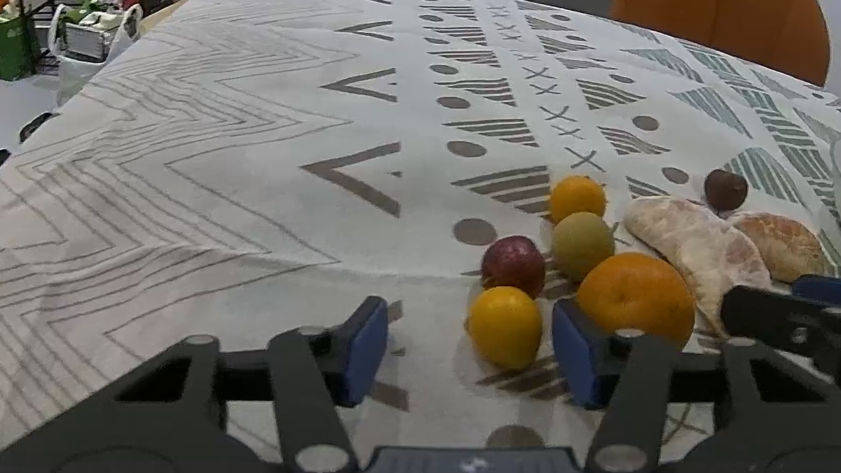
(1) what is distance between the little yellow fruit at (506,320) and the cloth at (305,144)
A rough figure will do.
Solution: 129 mm
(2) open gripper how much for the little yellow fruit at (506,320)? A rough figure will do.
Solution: 24 mm
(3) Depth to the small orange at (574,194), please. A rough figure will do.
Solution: 217 mm
